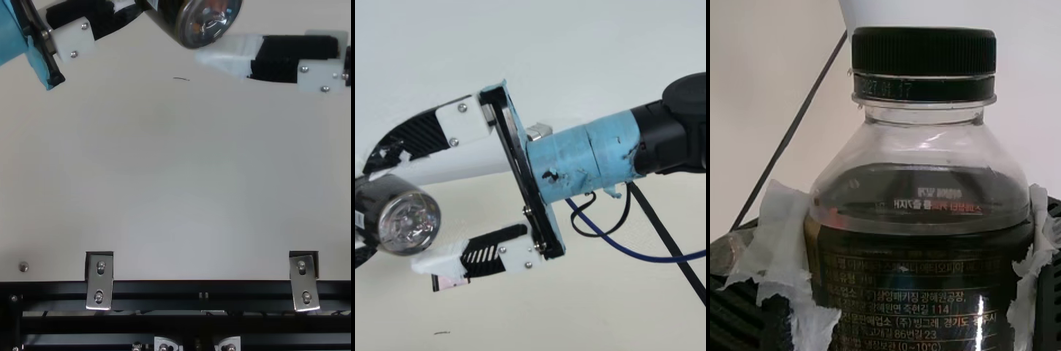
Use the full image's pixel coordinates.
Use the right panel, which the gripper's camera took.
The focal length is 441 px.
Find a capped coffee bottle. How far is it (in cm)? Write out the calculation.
Location: (911, 297)
Endpoints: (806, 246), (1028, 246)
Size in the image = 1028 − 806 = 222 px
True size ≈ 5.1 cm
Distance from the camera = focal length × true size / size in the image = 441 × 5.1 / 222 = 10.1 cm
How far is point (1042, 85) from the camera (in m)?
0.571
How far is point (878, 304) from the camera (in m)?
0.095
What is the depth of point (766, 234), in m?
0.102
